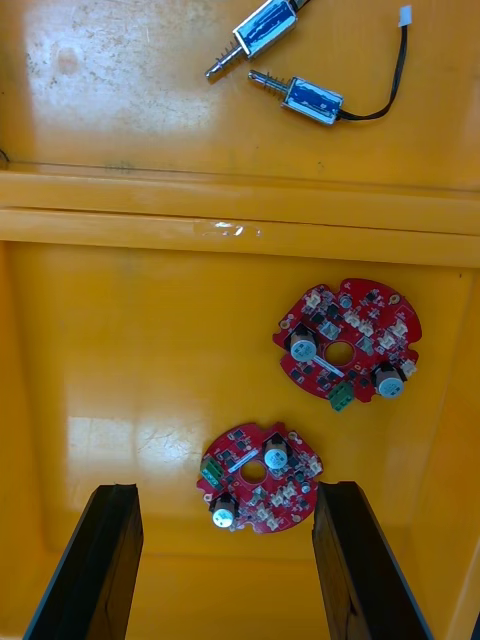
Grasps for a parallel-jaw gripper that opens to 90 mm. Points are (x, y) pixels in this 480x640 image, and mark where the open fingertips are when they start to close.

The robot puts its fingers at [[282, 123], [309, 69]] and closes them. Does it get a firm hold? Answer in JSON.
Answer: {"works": true}

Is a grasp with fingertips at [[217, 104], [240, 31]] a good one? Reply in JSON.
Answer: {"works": false, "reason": "misses"}

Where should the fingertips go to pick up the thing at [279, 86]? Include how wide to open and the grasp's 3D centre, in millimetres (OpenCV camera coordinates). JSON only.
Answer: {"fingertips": [[279, 129], [306, 60]], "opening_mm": 37, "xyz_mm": [34, -119, 217]}

